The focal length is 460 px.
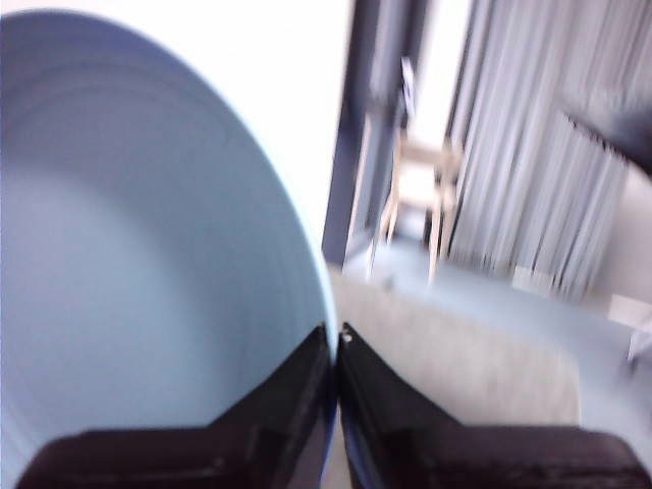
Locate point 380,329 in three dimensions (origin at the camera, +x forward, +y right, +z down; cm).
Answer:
(78.6, 7.9, 14.4)

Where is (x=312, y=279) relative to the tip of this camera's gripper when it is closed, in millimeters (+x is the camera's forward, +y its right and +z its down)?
(6, -6, -17)

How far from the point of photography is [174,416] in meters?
0.167

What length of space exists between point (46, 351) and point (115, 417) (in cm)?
3.5

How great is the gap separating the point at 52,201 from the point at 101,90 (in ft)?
0.145

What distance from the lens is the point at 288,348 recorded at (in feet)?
0.493

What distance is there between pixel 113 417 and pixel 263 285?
78 millimetres

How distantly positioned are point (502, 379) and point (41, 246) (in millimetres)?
687

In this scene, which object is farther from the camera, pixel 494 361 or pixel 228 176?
pixel 494 361

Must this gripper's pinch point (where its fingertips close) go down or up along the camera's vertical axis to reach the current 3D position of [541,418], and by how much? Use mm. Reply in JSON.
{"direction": "down", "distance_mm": 211}

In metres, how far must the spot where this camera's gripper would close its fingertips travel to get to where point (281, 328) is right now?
0.026

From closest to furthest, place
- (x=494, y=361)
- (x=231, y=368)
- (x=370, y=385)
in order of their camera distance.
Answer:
(x=370, y=385)
(x=231, y=368)
(x=494, y=361)

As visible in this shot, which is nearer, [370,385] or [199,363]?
[370,385]

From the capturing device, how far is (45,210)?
0.531 ft

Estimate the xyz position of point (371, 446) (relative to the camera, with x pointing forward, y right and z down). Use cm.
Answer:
(8.1, 0.6, 3.5)

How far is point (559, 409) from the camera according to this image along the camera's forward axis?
665mm

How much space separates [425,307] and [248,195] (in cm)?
78.6

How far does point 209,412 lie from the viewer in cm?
16.5

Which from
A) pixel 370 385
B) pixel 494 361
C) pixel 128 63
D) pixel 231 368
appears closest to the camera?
pixel 370 385

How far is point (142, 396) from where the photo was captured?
16.9cm

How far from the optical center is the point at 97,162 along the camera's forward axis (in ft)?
0.519

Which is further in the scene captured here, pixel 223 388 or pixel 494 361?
pixel 494 361

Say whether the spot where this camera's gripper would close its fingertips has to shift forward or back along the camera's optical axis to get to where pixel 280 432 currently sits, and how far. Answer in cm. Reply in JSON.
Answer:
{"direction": "back", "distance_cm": 6.1}

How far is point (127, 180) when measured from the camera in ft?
0.524

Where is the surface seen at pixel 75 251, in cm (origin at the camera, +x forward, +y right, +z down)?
(16.5, -9.2, 0.2)

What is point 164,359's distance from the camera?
169mm
